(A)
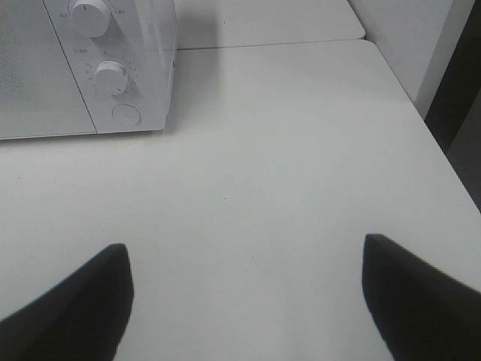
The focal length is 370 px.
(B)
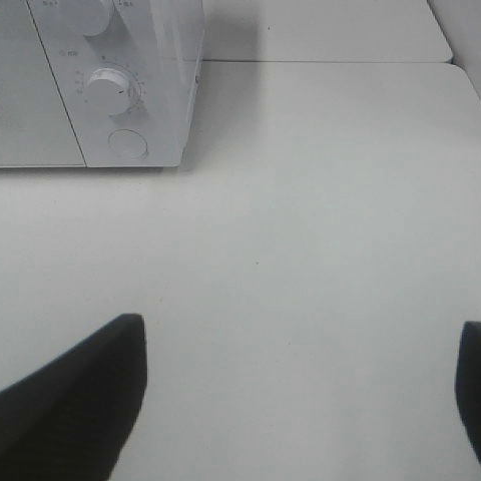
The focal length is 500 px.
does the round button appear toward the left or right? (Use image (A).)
left
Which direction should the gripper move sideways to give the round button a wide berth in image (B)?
right
